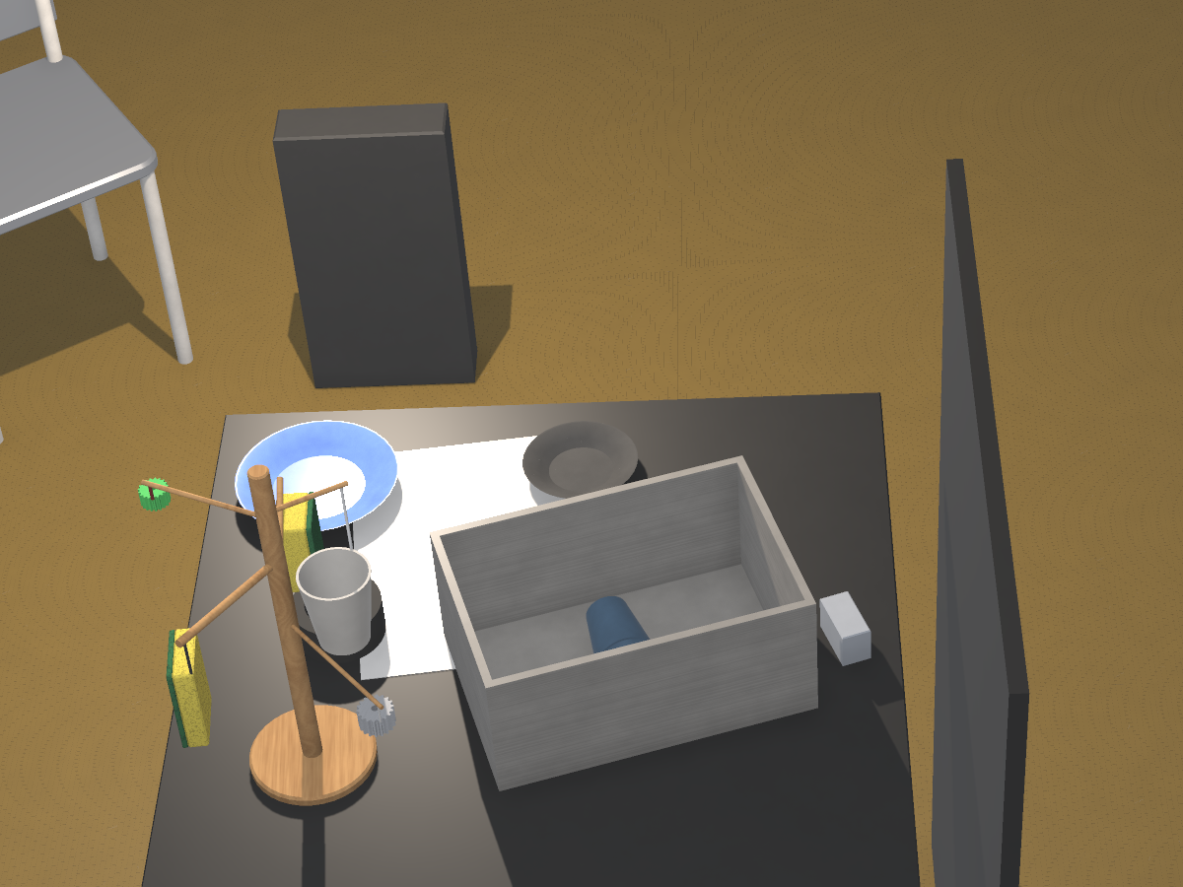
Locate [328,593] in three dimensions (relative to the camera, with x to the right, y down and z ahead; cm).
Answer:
(-28.7, 16.4, 311.2)

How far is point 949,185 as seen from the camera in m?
3.395

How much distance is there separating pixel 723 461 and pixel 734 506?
0.070 metres

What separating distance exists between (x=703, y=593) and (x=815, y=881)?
456mm

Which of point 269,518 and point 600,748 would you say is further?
point 600,748

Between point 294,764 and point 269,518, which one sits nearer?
point 269,518

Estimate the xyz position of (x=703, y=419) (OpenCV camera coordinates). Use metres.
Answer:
(0.144, -0.031, 3.654)

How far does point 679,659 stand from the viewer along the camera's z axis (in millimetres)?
3152

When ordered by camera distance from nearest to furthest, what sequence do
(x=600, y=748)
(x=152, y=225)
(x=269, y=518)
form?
1. (x=269, y=518)
2. (x=600, y=748)
3. (x=152, y=225)

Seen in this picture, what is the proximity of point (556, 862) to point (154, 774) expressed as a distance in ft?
4.970

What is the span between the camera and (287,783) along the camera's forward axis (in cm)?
322.0

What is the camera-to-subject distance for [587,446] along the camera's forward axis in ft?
11.881

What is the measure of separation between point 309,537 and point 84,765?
1.539m

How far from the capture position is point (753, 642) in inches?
124.70

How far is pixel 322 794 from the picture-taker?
3.203 meters

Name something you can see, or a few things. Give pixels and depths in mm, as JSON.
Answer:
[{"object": "plate", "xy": [580, 458], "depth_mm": 3606}, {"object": "gear", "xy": [158, 496], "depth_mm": 3040}]

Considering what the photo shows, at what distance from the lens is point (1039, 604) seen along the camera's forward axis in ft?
15.226

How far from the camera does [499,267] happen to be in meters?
5.391
